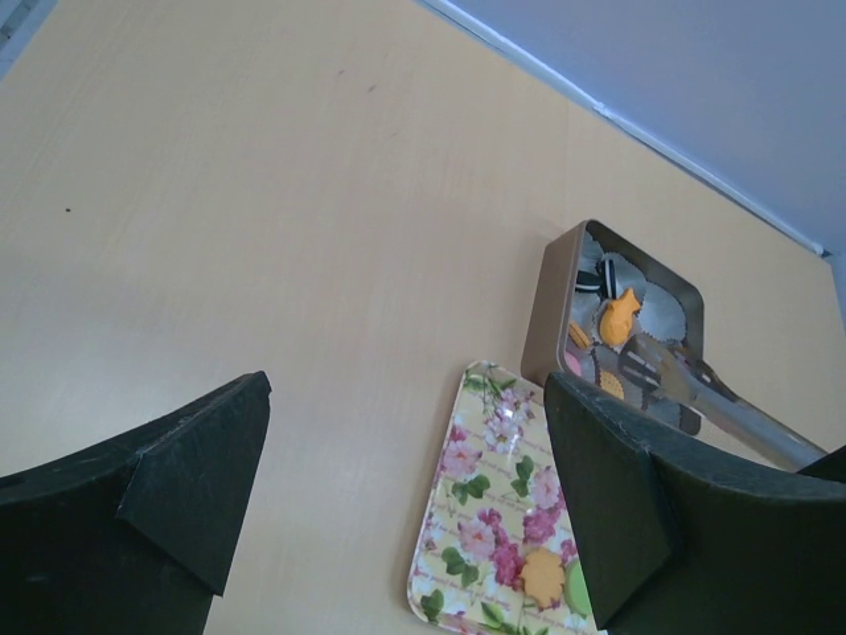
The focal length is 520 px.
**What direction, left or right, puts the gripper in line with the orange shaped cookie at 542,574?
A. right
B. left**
A

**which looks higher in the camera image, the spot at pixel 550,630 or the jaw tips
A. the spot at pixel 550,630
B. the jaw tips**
B

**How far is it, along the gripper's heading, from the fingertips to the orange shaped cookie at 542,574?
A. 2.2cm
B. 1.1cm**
A

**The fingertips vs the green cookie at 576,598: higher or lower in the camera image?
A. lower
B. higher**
B

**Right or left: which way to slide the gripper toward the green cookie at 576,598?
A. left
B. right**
B

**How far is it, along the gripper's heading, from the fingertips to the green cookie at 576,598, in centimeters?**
1.0cm

